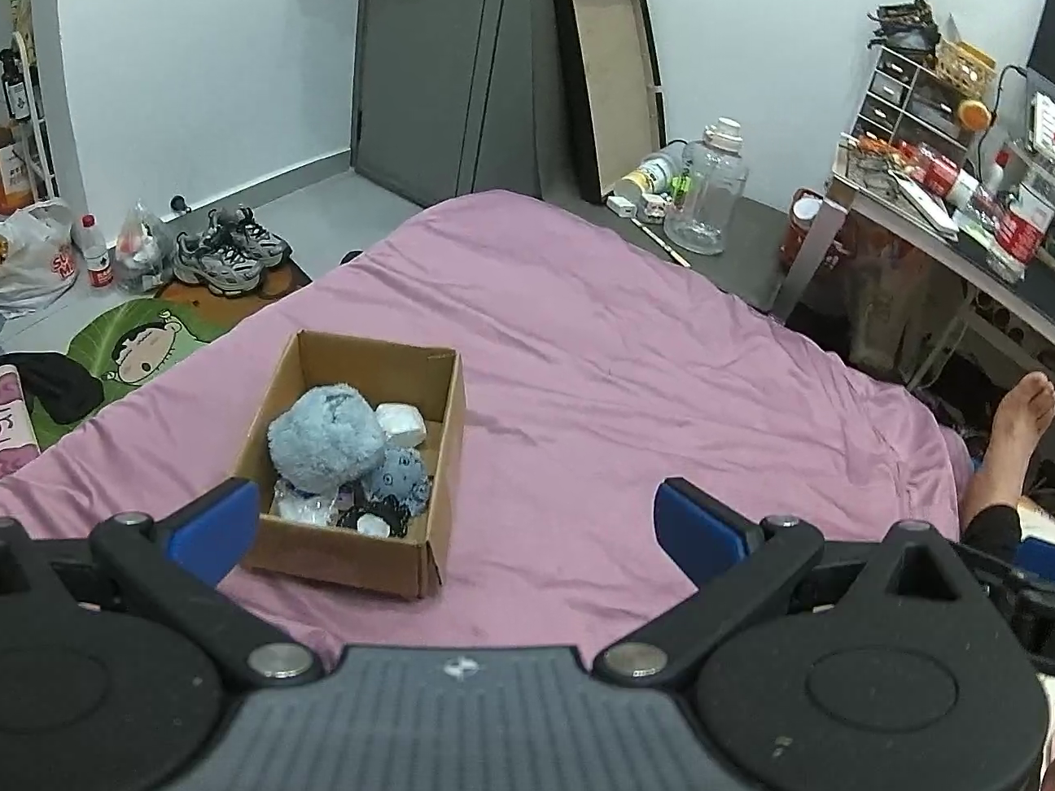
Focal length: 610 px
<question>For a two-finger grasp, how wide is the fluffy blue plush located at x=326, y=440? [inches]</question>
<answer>3.6 inches</answer>
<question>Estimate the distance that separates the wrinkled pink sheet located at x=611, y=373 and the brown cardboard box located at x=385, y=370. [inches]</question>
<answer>10.6 inches</answer>
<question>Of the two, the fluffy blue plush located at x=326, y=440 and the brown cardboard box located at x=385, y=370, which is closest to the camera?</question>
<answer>The fluffy blue plush</answer>
